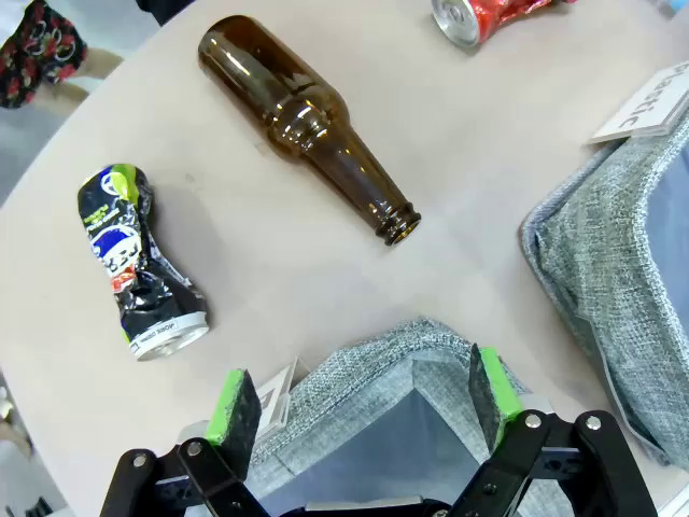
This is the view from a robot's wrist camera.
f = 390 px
distance camera to the brown bottle located at (312, 119): 0.21 metres
camera range to the dark can located at (138, 264): 0.22 metres
sensor-to-point (405, 153) distance: 0.25 metres
the brown bottle located at (312, 119) ↔ the dark can located at (138, 264) distance: 0.14 metres
point (353, 73) or point (16, 209) farther away: Point (16, 209)
estimated depth of point (514, 153): 0.24 metres
dist point (353, 73) to point (352, 49): 0.02 metres
